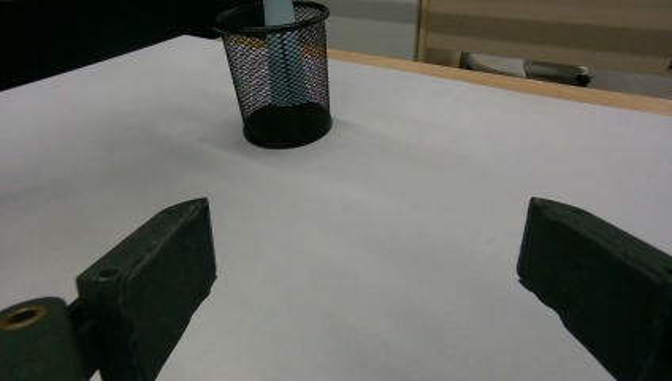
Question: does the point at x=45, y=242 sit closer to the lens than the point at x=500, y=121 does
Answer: yes

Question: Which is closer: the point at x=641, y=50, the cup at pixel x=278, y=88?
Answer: cup at pixel x=278, y=88

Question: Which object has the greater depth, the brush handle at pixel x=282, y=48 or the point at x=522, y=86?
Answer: point at x=522, y=86

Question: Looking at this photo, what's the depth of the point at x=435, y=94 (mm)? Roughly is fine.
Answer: 362

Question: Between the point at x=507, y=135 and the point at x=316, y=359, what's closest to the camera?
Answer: point at x=316, y=359

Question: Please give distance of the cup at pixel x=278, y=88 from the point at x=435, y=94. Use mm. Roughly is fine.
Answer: 180

